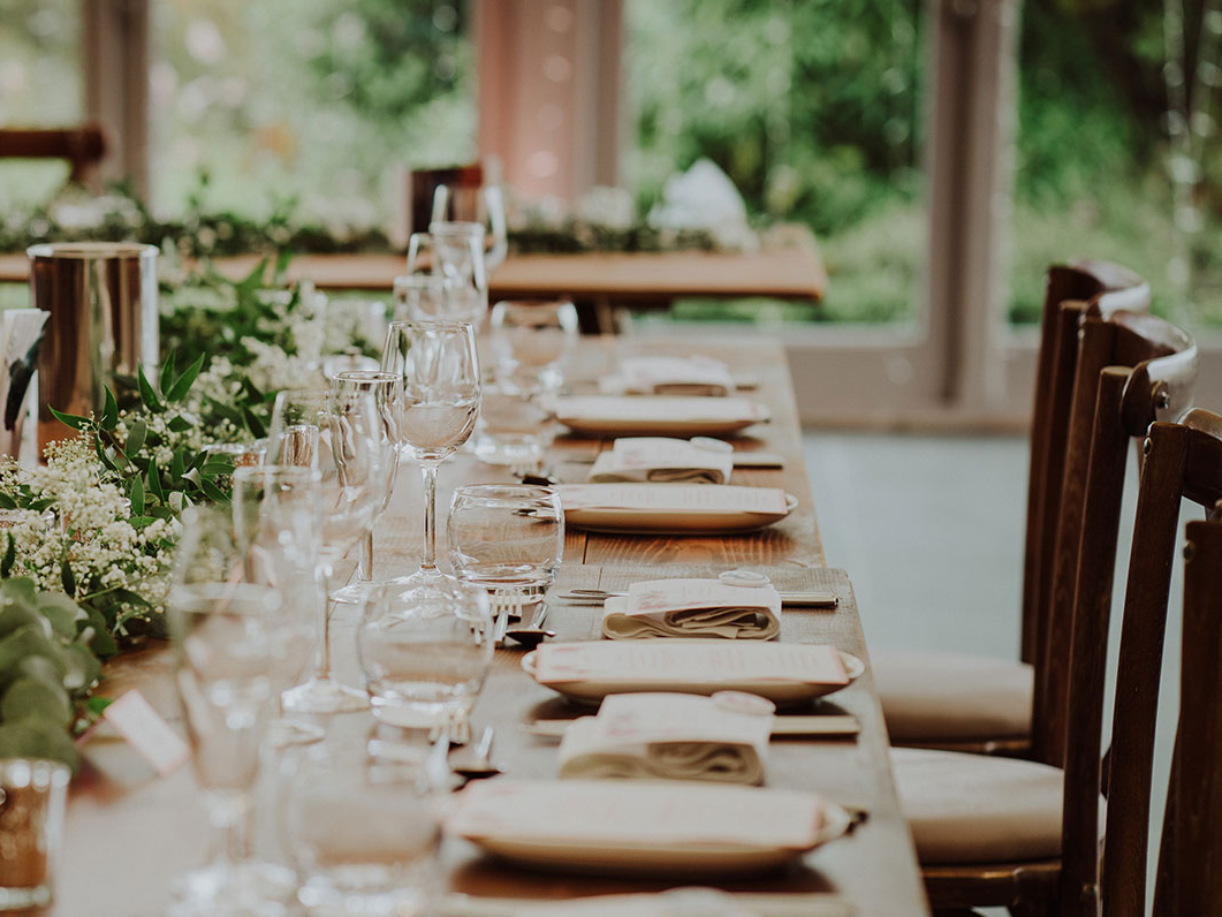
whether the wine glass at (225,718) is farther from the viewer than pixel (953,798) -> No.
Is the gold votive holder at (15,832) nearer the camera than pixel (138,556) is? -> Yes.
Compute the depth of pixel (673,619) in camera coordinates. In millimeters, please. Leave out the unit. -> 2189
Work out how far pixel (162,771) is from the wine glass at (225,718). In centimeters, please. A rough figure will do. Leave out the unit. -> 26
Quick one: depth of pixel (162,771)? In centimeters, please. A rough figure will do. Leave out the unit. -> 192
